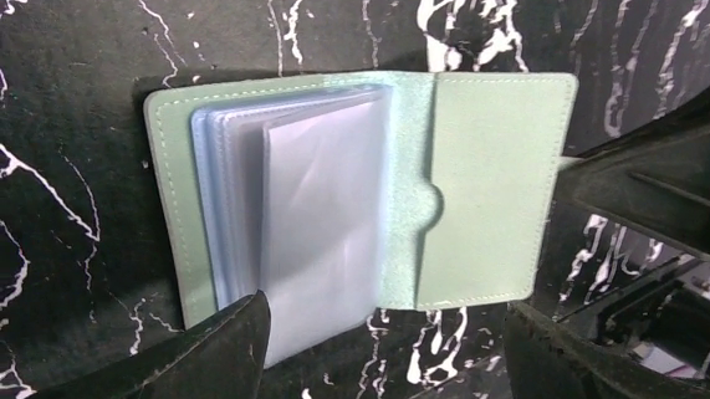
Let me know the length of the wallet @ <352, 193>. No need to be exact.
149 millimeters
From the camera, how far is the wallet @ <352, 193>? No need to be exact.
177 millimeters
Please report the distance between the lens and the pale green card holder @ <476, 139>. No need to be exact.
188 millimeters
